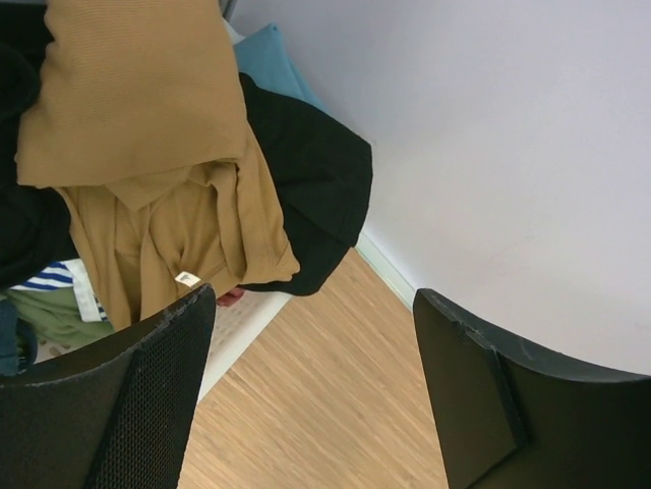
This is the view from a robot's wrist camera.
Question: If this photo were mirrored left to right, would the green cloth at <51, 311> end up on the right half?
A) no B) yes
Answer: B)

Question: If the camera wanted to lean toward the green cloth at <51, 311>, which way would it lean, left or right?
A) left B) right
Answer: A)

